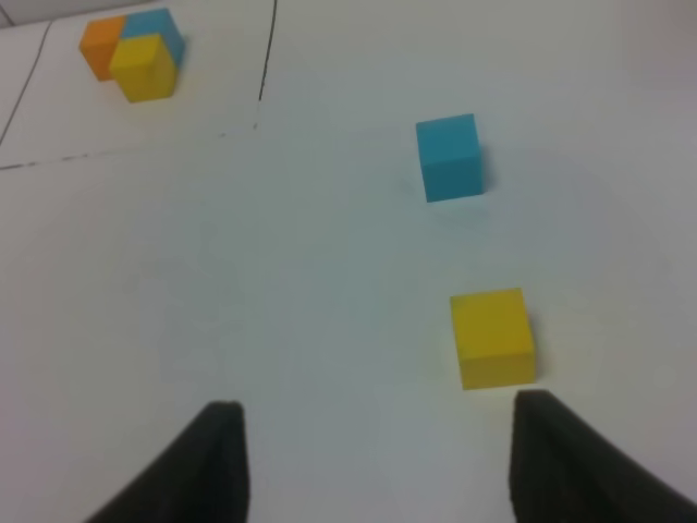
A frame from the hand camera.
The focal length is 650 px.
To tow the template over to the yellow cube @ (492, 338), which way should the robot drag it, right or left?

right

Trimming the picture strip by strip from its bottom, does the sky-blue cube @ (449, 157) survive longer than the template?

no

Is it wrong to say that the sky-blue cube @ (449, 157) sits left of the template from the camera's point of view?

yes

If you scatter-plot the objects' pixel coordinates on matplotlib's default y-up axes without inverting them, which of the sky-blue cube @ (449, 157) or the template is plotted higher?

the sky-blue cube

